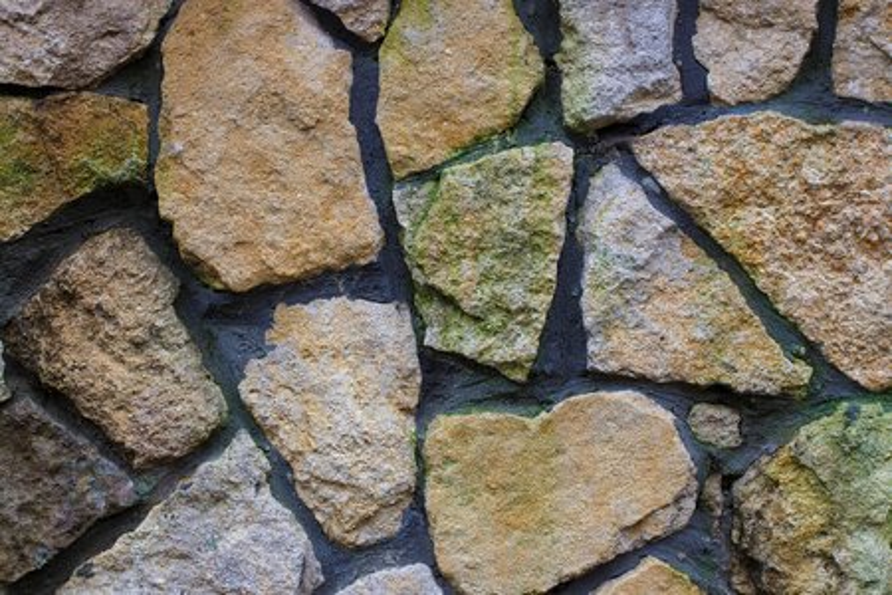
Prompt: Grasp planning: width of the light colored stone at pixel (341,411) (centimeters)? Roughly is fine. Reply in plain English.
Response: The width across the light colored stone at pixel (341,411) works out to 18 centimeters.

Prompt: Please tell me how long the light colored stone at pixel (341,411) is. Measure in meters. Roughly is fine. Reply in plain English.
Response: At full length, the light colored stone at pixel (341,411) measures close to 0.28 meters.

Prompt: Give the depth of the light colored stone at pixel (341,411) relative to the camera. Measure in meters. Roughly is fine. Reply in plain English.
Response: The range from the camera to the light colored stone at pixel (341,411) is 2.09 meters.

